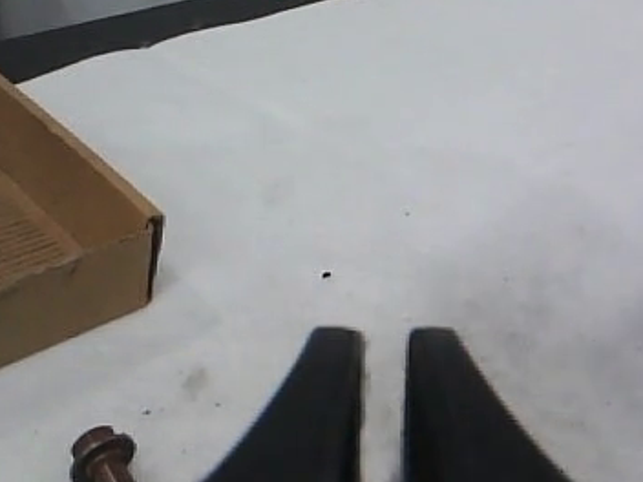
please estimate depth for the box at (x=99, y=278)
approx. 33.6 cm
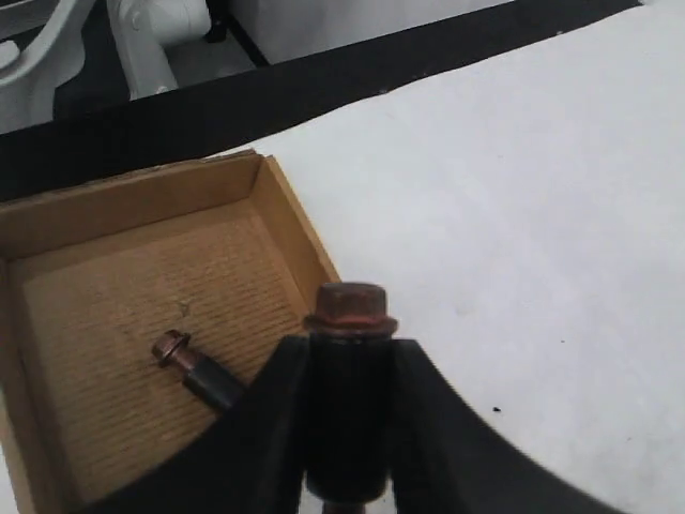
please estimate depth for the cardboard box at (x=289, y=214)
approx. 29.2 cm
